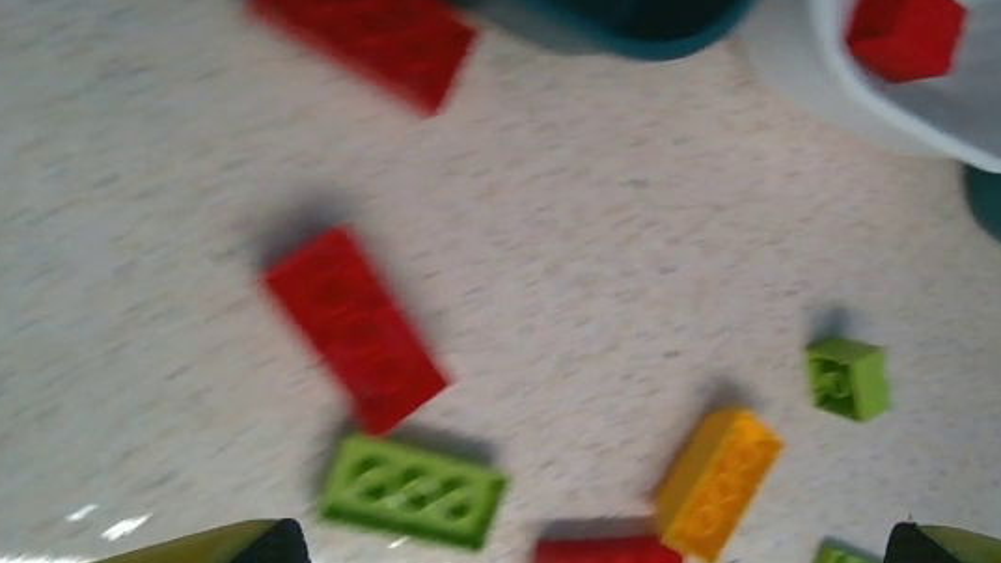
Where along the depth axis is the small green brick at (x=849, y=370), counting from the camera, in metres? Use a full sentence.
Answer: The small green brick at (x=849, y=370) is at a depth of 0.333m.
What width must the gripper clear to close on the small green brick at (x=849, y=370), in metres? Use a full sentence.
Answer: Edge to edge, the small green brick at (x=849, y=370) spans 0.035m.
